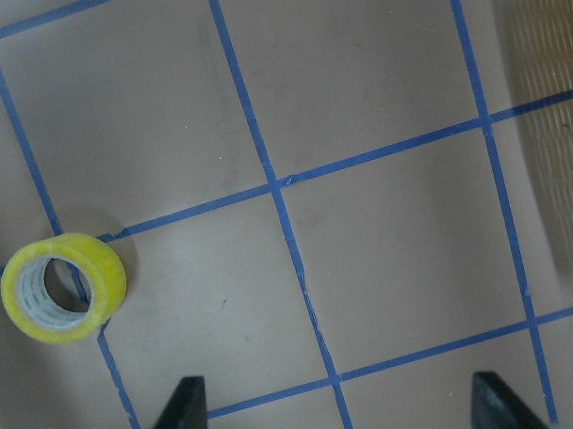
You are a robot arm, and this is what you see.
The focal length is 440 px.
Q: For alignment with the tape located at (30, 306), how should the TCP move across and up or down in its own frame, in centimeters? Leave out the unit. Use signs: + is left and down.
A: (+30.5, +6.2)
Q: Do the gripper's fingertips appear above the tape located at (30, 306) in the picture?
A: no
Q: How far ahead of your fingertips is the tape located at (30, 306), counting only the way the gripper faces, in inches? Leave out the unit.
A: 11.9
